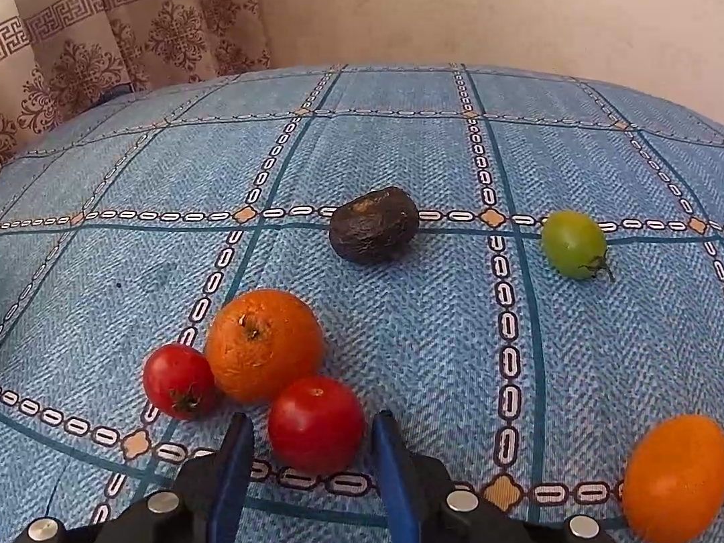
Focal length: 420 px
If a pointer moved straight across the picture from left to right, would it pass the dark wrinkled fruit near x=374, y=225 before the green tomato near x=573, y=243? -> yes
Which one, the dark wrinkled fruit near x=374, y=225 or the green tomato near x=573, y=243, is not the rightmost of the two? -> the dark wrinkled fruit
